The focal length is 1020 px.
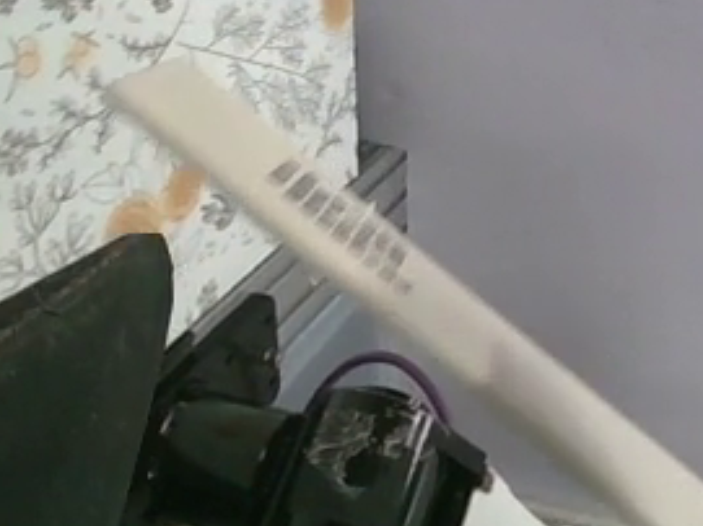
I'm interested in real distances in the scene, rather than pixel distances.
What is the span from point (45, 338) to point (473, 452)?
367 millimetres

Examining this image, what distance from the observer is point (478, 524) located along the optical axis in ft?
1.493

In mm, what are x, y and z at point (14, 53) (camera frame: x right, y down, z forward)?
(-119, -75, 369)

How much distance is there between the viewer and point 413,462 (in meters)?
0.435

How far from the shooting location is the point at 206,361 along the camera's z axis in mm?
519

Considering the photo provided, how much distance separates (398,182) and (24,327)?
24.61 inches

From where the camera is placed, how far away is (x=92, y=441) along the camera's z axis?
12.5 centimetres

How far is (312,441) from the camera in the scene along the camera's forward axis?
0.448 metres

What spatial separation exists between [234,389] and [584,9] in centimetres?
30.6

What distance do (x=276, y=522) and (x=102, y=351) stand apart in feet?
1.069

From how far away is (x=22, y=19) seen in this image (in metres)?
0.370

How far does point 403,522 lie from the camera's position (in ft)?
1.397

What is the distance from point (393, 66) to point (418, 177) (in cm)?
8.4

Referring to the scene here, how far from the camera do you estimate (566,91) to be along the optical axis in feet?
2.099

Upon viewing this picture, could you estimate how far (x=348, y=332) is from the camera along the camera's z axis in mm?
707

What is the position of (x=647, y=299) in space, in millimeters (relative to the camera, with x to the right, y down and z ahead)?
(203, 25, 688)

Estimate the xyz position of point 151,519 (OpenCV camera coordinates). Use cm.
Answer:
(-9.0, 11.6, 49.5)
